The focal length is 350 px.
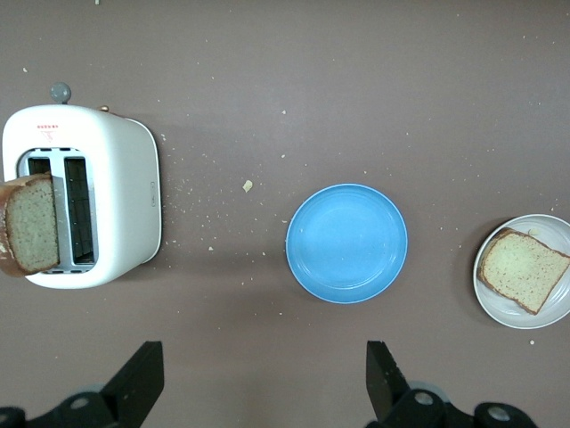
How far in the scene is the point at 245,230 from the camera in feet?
1.90

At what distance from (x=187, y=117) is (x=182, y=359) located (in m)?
0.41

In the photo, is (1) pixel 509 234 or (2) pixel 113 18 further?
(1) pixel 509 234

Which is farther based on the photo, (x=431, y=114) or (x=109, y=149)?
(x=431, y=114)

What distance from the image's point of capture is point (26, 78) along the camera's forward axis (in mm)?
537

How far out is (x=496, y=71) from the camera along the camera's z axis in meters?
0.55

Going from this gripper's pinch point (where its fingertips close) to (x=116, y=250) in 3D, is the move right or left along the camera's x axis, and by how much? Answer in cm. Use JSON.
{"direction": "left", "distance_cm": 20.0}

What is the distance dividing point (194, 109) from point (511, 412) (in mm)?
551

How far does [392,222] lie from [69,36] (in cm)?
58.9

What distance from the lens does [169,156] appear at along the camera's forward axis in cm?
55.8

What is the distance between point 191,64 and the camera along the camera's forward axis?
541 mm

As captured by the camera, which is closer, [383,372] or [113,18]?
[383,372]

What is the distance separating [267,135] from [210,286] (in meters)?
0.27

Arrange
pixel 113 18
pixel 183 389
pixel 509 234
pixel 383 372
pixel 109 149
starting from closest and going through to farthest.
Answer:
pixel 383 372, pixel 109 149, pixel 113 18, pixel 509 234, pixel 183 389

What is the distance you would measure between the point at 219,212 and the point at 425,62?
411 millimetres

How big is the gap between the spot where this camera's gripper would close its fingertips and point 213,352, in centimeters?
48.8

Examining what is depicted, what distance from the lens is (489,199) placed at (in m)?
0.58

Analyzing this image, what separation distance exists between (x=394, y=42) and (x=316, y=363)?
55.4cm

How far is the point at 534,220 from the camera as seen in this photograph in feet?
1.90

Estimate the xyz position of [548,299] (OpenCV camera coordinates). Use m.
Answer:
(0.451, 0.140, 0.592)

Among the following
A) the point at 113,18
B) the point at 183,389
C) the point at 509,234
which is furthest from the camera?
the point at 183,389

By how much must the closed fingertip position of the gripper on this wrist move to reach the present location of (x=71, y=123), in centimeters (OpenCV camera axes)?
(-23.8, -17.1, 22.9)

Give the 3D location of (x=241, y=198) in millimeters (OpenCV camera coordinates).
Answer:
(-76, -32, 570)

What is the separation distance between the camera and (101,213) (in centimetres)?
40.7

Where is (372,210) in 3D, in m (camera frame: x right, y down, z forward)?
(0.140, -0.012, 0.571)

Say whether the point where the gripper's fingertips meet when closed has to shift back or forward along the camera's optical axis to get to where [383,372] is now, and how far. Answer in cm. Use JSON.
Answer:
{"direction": "back", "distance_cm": 4.2}

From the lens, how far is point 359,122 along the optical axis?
22.03 inches
